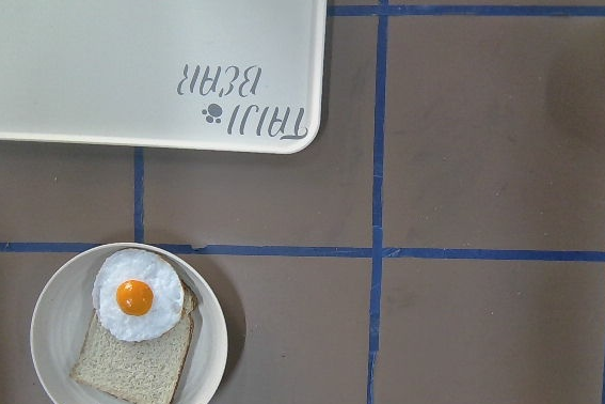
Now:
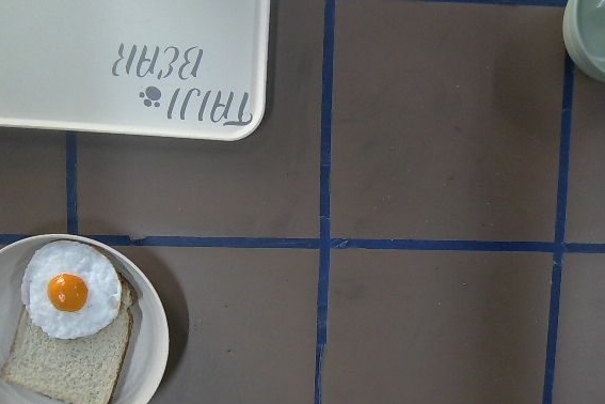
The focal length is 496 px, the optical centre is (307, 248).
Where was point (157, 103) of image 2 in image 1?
[218, 119]
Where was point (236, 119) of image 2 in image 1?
[292, 133]
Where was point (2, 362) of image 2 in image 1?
[73, 363]
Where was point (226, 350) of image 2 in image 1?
[281, 355]
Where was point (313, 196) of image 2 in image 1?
[366, 206]
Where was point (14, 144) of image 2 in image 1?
[87, 159]
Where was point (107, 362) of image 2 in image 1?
[169, 365]
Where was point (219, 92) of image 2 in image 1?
[276, 108]
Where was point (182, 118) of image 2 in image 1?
[242, 133]
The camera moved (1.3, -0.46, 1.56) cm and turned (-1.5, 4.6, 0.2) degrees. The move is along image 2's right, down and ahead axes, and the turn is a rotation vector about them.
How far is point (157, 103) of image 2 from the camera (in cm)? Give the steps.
Match in image 1: (218, 119)
Lens distortion: small
Corrected for the turn = (218, 119) rotated by (1.5, -4.6, -0.2) degrees = (175, 103)
Disparity in x = 175 - 157 = 18 px
Pixels from centre = 175 - 307 = -132 px
Depth = (focal length * move right - pixels from centre * move ahead) / disparity = (496 * 1.3 - (-132) * 1.56) / 18 = (644.8 - (-205.92)) / 18 = 850.72 / 18 = 47.3 cm
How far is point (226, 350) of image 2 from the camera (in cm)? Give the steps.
Match in image 1: (281, 355)
Lens distortion: small
Corrected for the turn = (281, 355) rotated by (1.5, -4.6, -0.2) degrees = (241, 342)
Disparity in x = 241 - 226 = 15 px
Pixels from centre = 241 - 307 = -66 px
Depth = (focal length * move right - pixels from centre * move ahead) / disparity = (496 * 1.3 - (-66) * 1.56) / 15 = (644.8 - (-102.96)) / 15 = 747.76 / 15 = 49.9 cm
